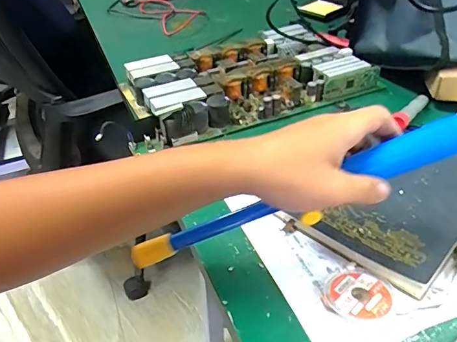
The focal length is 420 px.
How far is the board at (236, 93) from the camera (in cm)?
59.9
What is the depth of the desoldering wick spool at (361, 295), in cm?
32.8
